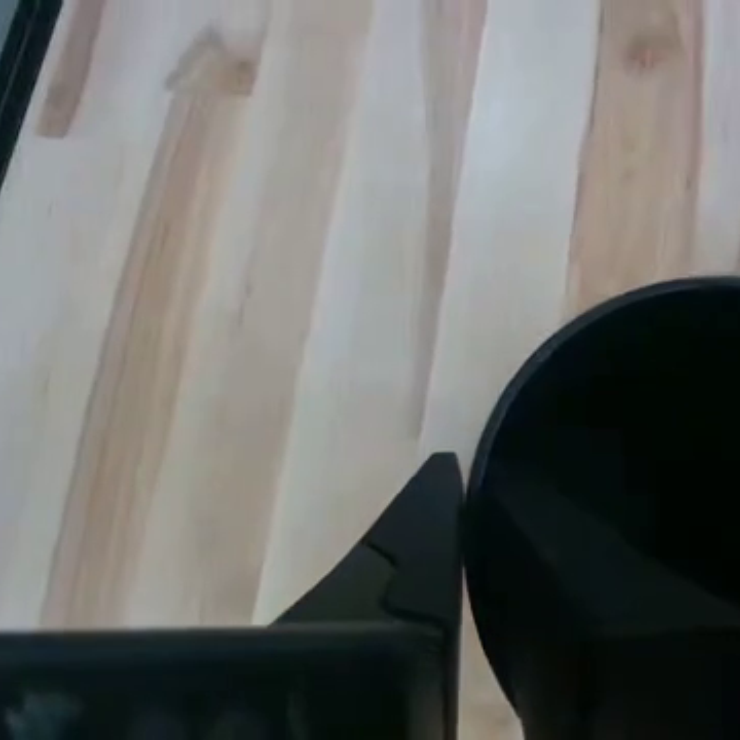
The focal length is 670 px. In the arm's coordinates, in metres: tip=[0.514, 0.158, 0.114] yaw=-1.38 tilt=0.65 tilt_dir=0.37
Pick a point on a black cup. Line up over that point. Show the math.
Black cup: at (734, 473)
Spot straight below the gripper: (502, 523)
Offset right in the image ≈ 0.048 m
Offset up in the image ≈ 0.004 m
Image right, in the arm's axes = (cos(yaw), sin(yaw)) = (cos(-1.38), sin(-1.38)) = (0.190, -0.982)
Image up, in the arm's axes = (-sin(yaw), cos(yaw)) = (0.982, 0.190)
Move = offset right × image right + offset up × image up = 0.048 × (0.190, -0.982) + 0.004 × (0.982, 0.190) = (0.013, -0.046) m
Target = tip + move = (0.514, 0.158) + (0.013, -0.046) = (0.527, 0.112) m
Length of the move = √(0.013² + (-0.046)²) = 0.048 m
Lined up before the move (within 0.02 m)? 0.048 ≥ 0.02, so no
